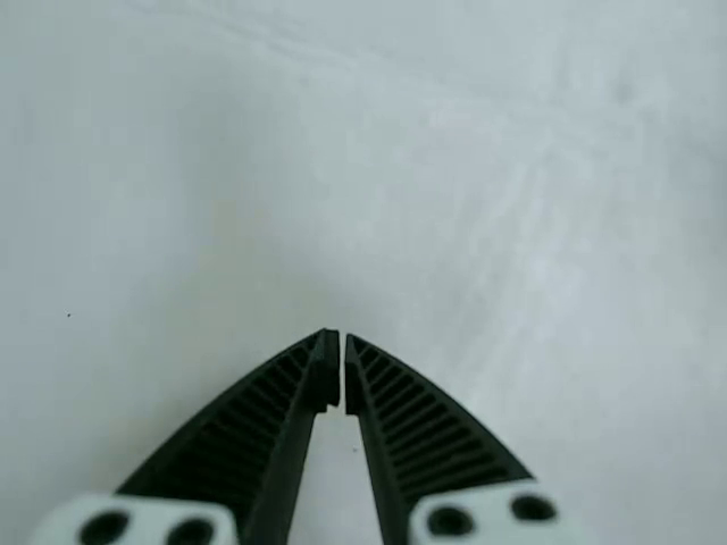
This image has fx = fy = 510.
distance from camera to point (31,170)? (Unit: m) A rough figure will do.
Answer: approx. 0.20 metres
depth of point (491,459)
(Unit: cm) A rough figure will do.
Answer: approx. 9 centimetres
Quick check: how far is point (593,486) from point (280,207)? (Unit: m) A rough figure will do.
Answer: approx. 0.13 metres
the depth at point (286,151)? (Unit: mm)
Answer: approx. 184 millimetres
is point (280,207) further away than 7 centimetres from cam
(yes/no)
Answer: yes
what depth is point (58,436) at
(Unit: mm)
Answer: approx. 170 millimetres
